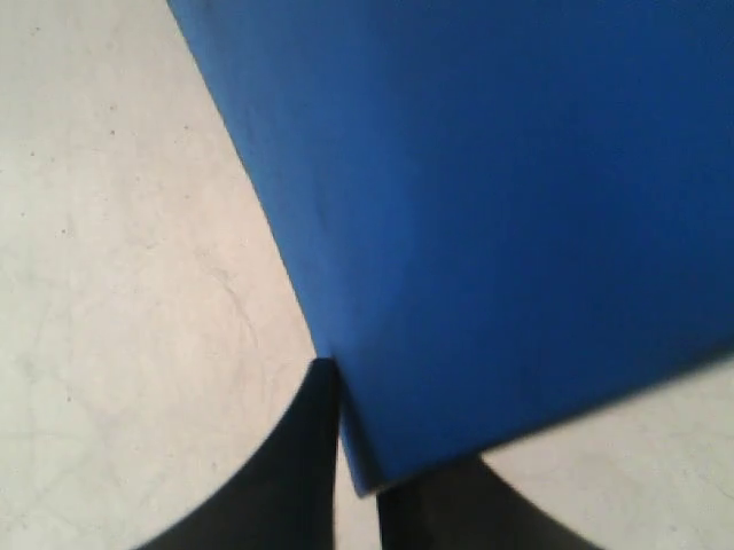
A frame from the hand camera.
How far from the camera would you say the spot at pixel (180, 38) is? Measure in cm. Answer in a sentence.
Measured from the camera, the spot at pixel (180, 38) is 18.3 centimeters away.

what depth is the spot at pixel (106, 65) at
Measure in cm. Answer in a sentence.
The depth of the spot at pixel (106, 65) is 19.5 centimeters.

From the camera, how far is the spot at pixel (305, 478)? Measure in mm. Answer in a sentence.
In camera coordinates, the spot at pixel (305, 478) has a depth of 75 millimeters.

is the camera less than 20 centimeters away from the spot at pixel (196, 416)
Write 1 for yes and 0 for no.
1

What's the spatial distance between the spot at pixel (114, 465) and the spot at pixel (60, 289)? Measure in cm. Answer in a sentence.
From the spot at pixel (114, 465) to the spot at pixel (60, 289) it is 6.1 centimeters.

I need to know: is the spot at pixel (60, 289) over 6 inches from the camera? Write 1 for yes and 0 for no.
1

